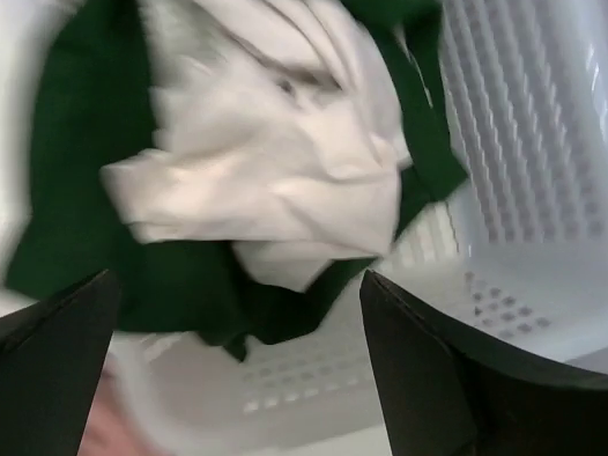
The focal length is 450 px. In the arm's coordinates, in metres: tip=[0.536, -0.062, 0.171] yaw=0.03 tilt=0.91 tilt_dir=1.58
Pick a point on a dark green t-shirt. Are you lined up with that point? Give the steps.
Dark green t-shirt: at (84, 120)
Going straight down, the gripper lands at: (241, 264)
Offset right in the image ~ -0.075 m
Offset up in the image ~ 0.069 m
Image right, in the arm's axes = (cos(yaw), sin(yaw)) = (cos(0.03), sin(0.03)) = (1.000, 0.030)
Image up, in the arm's axes = (-sin(yaw), cos(yaw)) = (-0.030, 1.000)
Move = offset right * image right + offset up * image up = -0.075 * (1.000, 0.030) + 0.069 * (-0.030, 1.000) = (-0.077, 0.067) m
Target = tip + move = (0.536, -0.062) + (-0.077, 0.067) = (0.459, 0.005) m
Distance to move = sqrt((-0.077)**2 + 0.067**2) = 0.102 m
Lined up (within 0.02 m)? 0.102 >= 0.02, so no
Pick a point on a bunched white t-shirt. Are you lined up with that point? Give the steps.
Bunched white t-shirt: at (269, 144)
Going straight down, the gripper lands at: (241, 264)
Offset right in the image ~ 0.013 m
Offset up in the image ~ 0.059 m
Image right, in the arm's axes = (cos(yaw), sin(yaw)) = (cos(0.03), sin(0.03)) = (1.000, 0.030)
Image up, in the arm's axes = (-sin(yaw), cos(yaw)) = (-0.030, 1.000)
Move = offset right * image right + offset up * image up = 0.013 * (1.000, 0.030) + 0.059 * (-0.030, 1.000) = (0.011, 0.059) m
Target = tip + move = (0.536, -0.062) + (0.011, 0.059) = (0.547, -0.003) m
Distance to move = sqrt(0.011**2 + 0.059**2) = 0.060 m
Lined up (within 0.02 m)? 0.060 >= 0.02, so no
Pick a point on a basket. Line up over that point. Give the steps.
Basket: at (535, 120)
Going straight down, the gripper lands at: (241, 264)
Offset right in the image ~ 0.161 m
Offset up in the image ~ 0.080 m
Image right, in the arm's axes = (cos(yaw), sin(yaw)) = (cos(0.03), sin(0.03)) = (1.000, 0.030)
Image up, in the arm's axes = (-sin(yaw), cos(yaw)) = (-0.030, 1.000)
Move = offset right * image right + offset up * image up = 0.161 * (1.000, 0.030) + 0.080 * (-0.030, 1.000) = (0.159, 0.085) m
Target = tip + move = (0.536, -0.062) + (0.159, 0.085) = (0.695, 0.023) m
Distance to move = sqrt(0.159**2 + 0.085**2) = 0.180 m
Lined up to begin with (within 0.02 m)? 0.180 >= 0.02, so no
